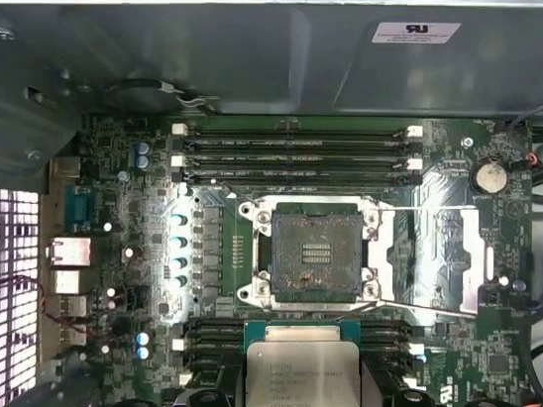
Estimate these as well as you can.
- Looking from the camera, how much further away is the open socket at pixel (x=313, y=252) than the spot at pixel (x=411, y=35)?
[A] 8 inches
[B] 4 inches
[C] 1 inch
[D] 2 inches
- [B] 4 inches
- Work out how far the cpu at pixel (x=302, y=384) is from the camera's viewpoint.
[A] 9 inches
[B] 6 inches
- [B] 6 inches
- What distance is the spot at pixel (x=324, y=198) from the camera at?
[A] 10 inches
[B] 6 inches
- [A] 10 inches
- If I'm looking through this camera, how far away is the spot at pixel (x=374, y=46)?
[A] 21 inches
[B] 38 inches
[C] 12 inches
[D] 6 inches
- [D] 6 inches
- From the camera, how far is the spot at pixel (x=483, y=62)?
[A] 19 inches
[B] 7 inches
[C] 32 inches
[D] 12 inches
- [B] 7 inches
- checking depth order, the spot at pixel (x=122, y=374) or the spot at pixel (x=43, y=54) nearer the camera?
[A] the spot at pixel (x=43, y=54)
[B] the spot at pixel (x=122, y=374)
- [A] the spot at pixel (x=43, y=54)
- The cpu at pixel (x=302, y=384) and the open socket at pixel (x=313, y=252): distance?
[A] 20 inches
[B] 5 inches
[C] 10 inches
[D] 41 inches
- [B] 5 inches
